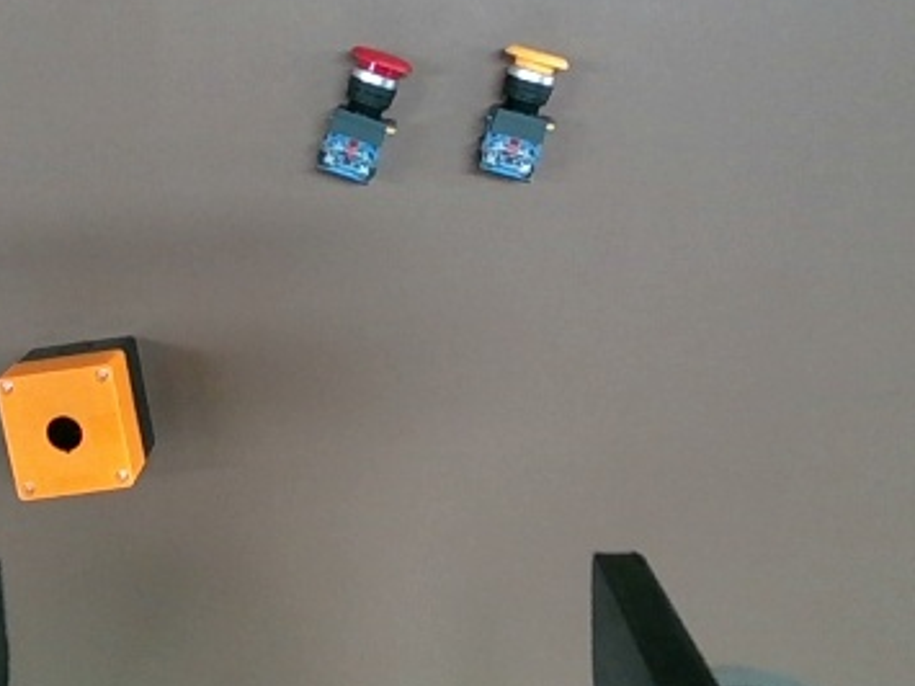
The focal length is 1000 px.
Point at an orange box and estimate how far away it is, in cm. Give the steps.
Location: (76, 411)
Edge pixels: (61, 347), (88, 491)
Size in the image = sqrt((88 - 61)^2 + (491 - 347)^2) = 147 px
Actual size ≈ 8.9 cm
Distance = focal length * actual size / size in the image = 1000 * 8.9 / 147 = 60.5 cm
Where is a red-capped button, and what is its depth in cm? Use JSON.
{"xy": [372, 58], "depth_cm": 59.2}
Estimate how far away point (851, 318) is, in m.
0.640
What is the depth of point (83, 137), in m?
0.627
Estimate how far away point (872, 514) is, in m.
0.661
